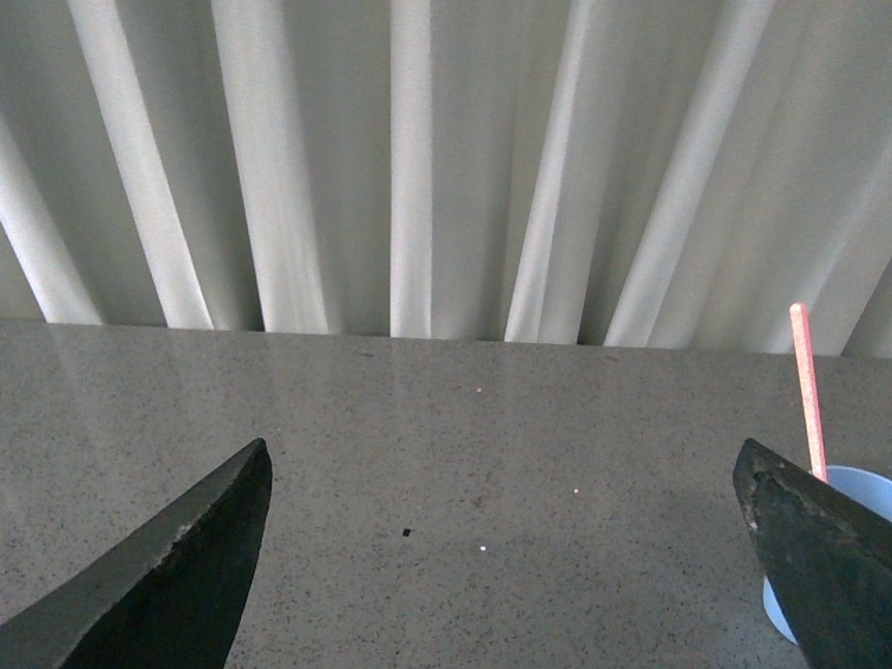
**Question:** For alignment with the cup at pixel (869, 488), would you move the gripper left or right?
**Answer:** Looks like right.

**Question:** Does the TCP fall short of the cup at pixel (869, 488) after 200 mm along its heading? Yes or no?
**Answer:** no

